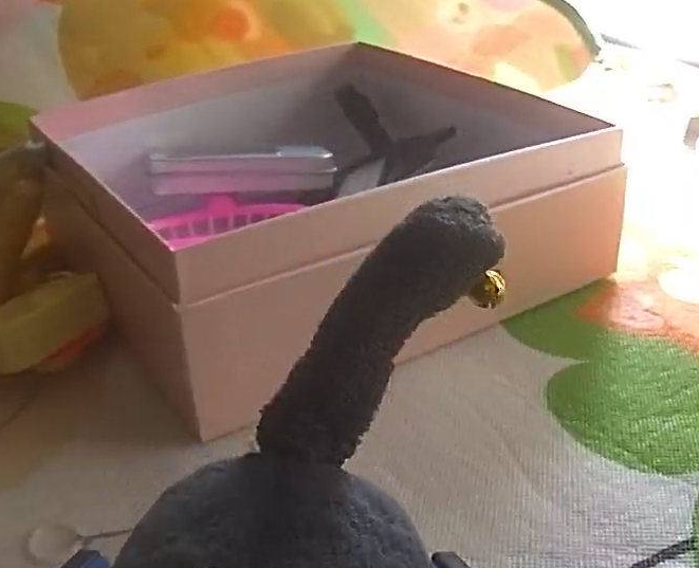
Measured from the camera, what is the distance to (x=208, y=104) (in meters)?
0.407

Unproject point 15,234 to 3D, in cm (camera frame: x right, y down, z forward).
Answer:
(-13.8, -2.3, 30.9)

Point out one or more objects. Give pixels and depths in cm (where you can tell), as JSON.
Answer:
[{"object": "pink cardboard box", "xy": [239, 342], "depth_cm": 23.5}, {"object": "small gold bell", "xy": [491, 290]}]

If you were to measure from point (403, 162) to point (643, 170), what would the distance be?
0.140m

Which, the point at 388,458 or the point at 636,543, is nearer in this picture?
the point at 636,543

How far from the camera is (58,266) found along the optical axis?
12.52 inches

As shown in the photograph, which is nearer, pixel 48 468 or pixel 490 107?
pixel 48 468

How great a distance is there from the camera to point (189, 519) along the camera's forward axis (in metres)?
0.107

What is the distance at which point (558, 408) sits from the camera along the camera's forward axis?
257mm

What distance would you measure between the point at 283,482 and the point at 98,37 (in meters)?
0.452

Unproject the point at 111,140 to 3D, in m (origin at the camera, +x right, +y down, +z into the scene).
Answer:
(-0.118, -0.074, 0.383)

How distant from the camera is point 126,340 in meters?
0.287

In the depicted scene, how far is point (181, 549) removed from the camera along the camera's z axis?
10.4cm

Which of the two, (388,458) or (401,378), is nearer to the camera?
(388,458)

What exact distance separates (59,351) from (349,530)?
0.195 metres

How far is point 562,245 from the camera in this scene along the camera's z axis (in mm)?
304

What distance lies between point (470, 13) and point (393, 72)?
0.461ft

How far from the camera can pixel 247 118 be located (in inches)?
16.67
